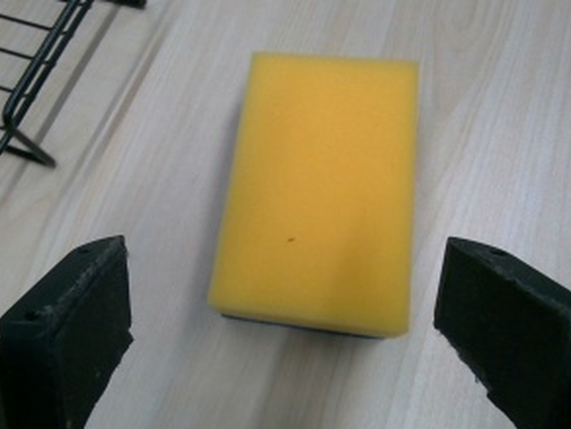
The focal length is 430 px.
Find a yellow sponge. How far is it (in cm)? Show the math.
Pixel: (313, 243)
Endpoints: (230, 189), (411, 200)
Apparent size = sqrt((411 - 230)^2 + (200 - 189)^2) = 181 px
Real size: about 6.8 cm
Distance from the camera = focal length * real size / apparent size = 430 * 6.8 / 181 = 16.2 cm
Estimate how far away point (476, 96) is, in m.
0.203
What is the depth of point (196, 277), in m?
0.188
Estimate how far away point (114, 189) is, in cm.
20.5
